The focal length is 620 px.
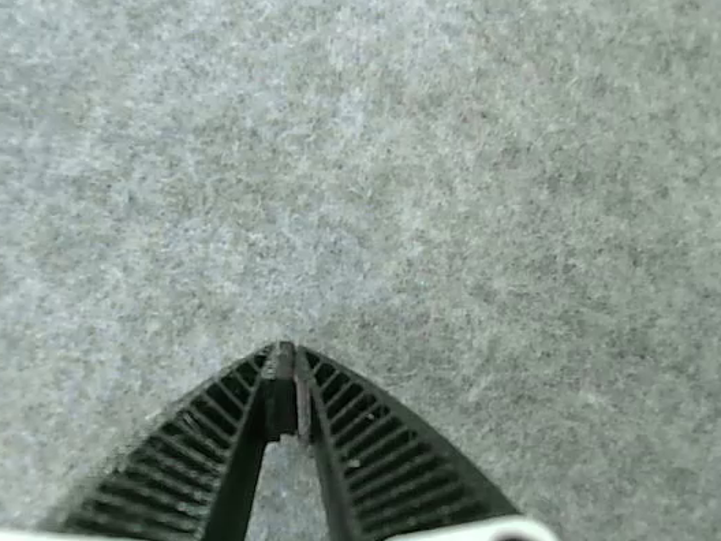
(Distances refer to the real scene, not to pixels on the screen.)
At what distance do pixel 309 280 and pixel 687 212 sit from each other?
0.288 ft

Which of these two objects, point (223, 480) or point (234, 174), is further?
point (234, 174)

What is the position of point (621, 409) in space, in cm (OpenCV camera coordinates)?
(5.8, 3.1, 14.4)

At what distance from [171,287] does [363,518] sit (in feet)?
0.23

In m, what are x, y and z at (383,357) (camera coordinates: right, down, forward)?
(0.005, 0.019, 0.137)

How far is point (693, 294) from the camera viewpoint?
0.482 ft

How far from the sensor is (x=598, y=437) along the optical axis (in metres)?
0.14

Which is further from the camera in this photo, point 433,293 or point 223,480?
point 433,293

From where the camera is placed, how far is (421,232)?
0.458 ft

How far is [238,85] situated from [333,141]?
0.03 m

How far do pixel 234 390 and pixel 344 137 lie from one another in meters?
0.06

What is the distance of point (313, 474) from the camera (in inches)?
5.28

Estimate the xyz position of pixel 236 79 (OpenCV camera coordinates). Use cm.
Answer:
(-2.7, -4.2, 13.6)

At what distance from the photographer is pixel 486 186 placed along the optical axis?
14.2 centimetres

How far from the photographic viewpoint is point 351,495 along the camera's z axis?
0.09m

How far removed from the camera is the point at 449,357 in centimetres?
13.9

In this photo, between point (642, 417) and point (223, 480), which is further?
point (642, 417)

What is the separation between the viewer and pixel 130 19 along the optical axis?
0.13 m

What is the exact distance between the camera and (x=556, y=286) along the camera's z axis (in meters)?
0.14

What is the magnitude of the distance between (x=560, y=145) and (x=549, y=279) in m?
0.03
